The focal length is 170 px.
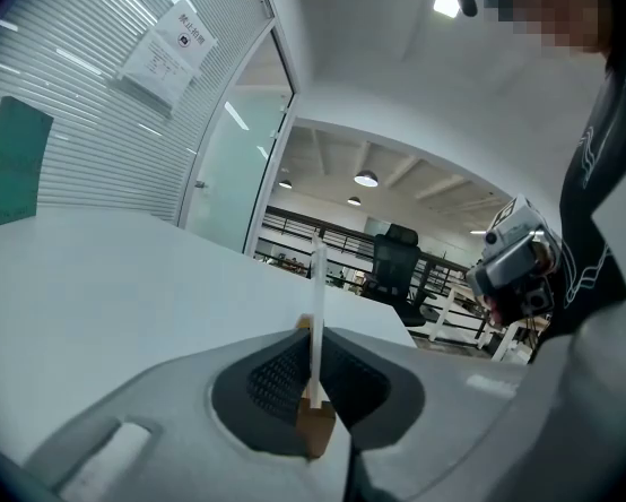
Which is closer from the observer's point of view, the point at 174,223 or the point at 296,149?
the point at 174,223

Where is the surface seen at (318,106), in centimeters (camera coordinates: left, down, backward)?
(-5.5, -176.0, -169.6)

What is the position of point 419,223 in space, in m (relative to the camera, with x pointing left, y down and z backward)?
(-3.181, -0.809, -4.540)

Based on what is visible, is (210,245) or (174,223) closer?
(210,245)

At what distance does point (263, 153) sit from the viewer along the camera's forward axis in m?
1.716

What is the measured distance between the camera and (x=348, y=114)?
1.672 meters

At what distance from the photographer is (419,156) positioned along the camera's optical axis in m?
1.762

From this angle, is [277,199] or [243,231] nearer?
[243,231]

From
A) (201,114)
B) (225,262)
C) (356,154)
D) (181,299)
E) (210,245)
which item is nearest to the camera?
(181,299)

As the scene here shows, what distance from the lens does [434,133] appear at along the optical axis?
5.181ft

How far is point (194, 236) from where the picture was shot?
19.90 inches

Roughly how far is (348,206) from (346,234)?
292.1 cm

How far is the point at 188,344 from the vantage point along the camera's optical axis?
13.7 centimetres

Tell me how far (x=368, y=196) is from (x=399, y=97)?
310.1 centimetres

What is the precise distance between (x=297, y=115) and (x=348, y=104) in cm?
64.4

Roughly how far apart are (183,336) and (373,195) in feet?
16.815

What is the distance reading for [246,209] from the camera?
1.799 meters

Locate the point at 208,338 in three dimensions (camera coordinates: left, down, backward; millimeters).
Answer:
(111, 94, -156)

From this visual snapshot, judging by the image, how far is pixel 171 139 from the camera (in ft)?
1.936

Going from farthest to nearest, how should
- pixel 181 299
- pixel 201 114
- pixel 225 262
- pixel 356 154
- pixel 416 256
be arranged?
1. pixel 356 154
2. pixel 416 256
3. pixel 201 114
4. pixel 225 262
5. pixel 181 299

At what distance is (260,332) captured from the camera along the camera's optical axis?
0.195 metres

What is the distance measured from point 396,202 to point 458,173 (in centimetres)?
289.5

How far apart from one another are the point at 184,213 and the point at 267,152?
50.15 inches
